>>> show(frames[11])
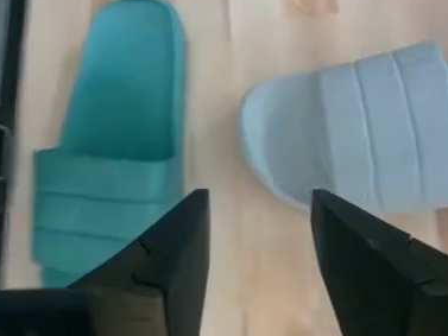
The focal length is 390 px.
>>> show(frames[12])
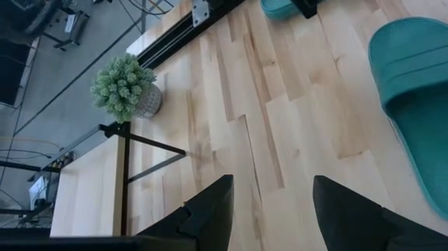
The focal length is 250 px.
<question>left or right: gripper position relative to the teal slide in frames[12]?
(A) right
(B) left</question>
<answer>B</answer>
